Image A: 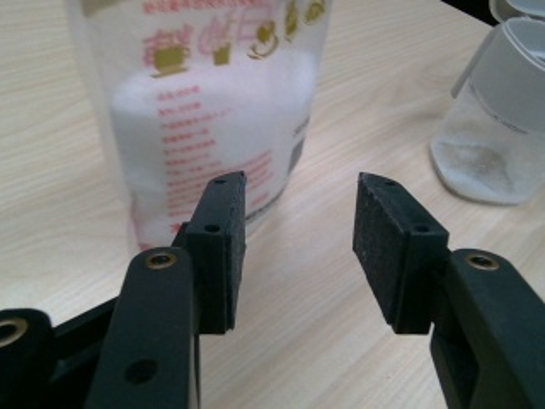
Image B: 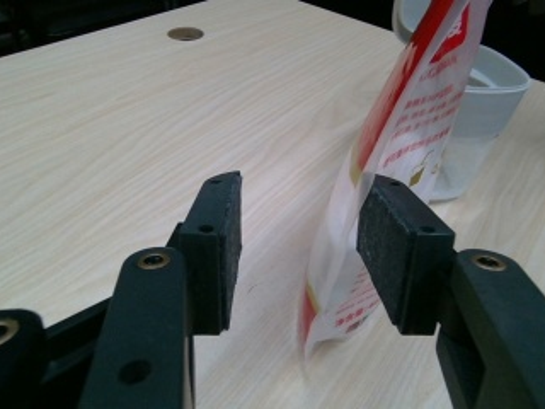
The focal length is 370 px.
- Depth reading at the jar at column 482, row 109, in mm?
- 237 mm
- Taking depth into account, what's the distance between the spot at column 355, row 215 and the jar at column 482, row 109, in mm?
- 175 mm
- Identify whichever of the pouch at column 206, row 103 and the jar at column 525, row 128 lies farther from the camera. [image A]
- the jar
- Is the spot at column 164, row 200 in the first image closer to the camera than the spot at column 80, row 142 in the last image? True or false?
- true
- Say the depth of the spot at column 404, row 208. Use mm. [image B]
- 88 mm
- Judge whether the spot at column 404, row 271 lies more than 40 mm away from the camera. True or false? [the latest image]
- true
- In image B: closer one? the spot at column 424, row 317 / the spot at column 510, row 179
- the spot at column 424, row 317
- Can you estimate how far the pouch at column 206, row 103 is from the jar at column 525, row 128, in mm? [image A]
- 198 mm
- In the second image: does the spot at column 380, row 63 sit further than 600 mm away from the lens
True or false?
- false
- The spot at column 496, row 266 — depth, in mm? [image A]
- 73 mm
